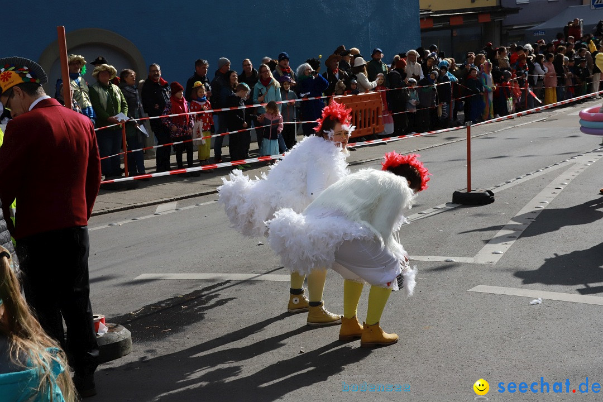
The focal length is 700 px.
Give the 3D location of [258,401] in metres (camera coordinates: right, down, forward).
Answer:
(-0.27, 1.26, 4.41)

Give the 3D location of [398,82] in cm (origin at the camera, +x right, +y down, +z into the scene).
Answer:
(252, -309, 1820)

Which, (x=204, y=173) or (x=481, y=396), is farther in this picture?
(x=204, y=173)

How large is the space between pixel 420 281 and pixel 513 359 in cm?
196

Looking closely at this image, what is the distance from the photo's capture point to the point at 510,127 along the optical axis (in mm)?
19984

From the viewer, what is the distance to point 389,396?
14.4 feet

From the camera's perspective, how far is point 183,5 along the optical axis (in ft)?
58.6

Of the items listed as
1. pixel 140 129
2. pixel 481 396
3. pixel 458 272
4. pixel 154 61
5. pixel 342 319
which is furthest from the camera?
pixel 154 61

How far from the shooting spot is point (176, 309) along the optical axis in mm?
6301

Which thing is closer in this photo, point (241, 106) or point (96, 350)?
point (96, 350)

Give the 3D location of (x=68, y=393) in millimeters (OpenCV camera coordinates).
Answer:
(-881, 731, 2652)

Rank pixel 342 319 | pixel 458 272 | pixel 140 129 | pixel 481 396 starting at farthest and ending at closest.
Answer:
pixel 140 129 → pixel 458 272 → pixel 342 319 → pixel 481 396

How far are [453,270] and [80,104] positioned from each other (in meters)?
7.67

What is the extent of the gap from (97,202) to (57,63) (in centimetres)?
559

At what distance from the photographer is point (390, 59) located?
24.7 m

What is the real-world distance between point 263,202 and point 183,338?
1.29 meters

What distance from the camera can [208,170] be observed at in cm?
1430

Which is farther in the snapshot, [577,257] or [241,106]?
[241,106]

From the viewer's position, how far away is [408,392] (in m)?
4.39

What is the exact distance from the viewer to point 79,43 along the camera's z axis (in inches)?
614

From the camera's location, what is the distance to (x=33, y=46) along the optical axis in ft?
49.4

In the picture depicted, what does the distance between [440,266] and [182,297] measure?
2589 mm

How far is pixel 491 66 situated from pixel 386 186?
17.8m
